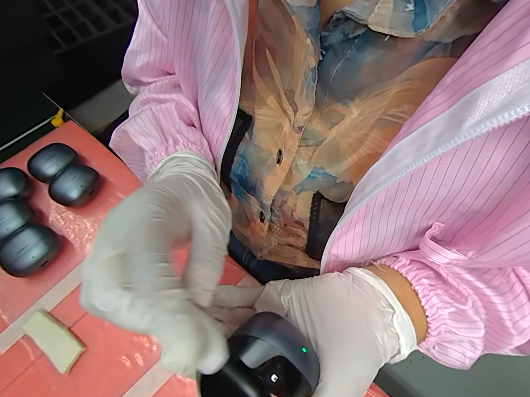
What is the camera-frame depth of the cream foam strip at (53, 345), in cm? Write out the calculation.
Opposite edges: (30, 317), (75, 361)
Real size across the view ≈ 6.4 cm
Apparent size = √((75 - 30)² + (361 - 317)²) = 63 px
Focal length ≈ 260 px
Distance = focal length × real size / apparent size = 260 × 6.4 / 63 = 26.4 cm
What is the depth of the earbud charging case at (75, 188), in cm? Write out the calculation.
Opposite edges: (58, 203), (93, 168)
Real size across the view ≈ 6.2 cm
Apparent size = √((93 - 58)² + (203 - 168)²) = 49 px
Distance = focal length × real size / apparent size = 260 × 6.2 / 49 = 32.9 cm
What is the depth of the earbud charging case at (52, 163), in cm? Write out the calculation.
Opposite edges: (32, 176), (70, 146)
Real size across the view ≈ 6.3 cm
Apparent size = √((70 - 32)² + (176 - 146)²) = 48 px
Distance = focal length × real size / apparent size = 260 × 6.3 / 48 = 34.1 cm
